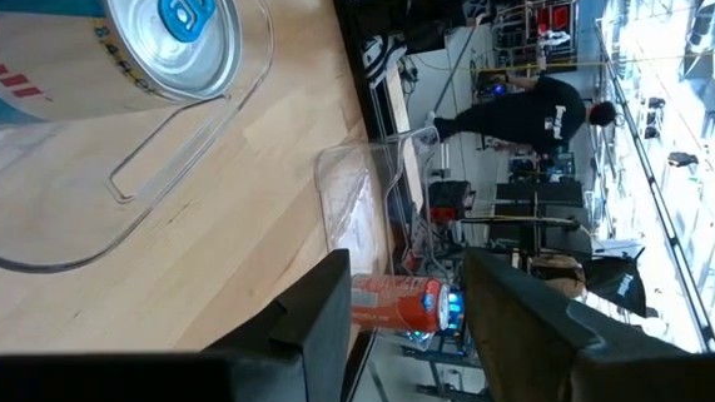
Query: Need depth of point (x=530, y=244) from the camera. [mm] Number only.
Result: 3359
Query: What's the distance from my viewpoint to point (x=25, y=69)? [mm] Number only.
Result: 131
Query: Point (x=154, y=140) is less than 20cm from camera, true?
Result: No
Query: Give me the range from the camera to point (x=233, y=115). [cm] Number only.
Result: 35
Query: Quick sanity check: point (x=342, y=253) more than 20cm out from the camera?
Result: No
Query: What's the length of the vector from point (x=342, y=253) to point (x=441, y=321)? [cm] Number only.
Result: 41
